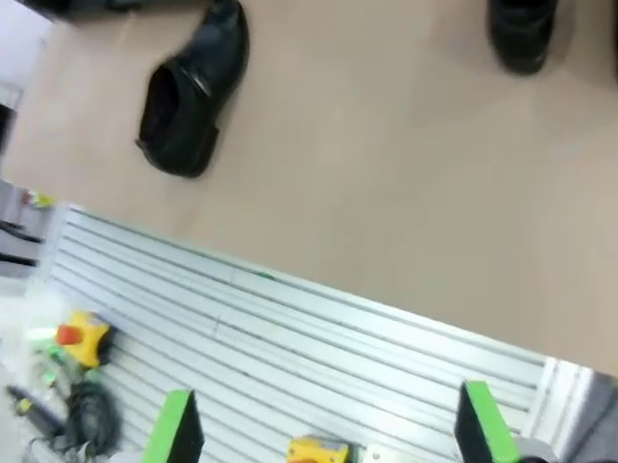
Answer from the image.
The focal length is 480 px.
The shoes at (195, 90) is at a depth of 0.570m.
Of pixel (551, 340) and pixel (66, 198), the camera is farther from pixel (66, 198).
Measured in 3D, the distance from the shoes at (195, 90) to pixel (145, 305) is 0.415m.
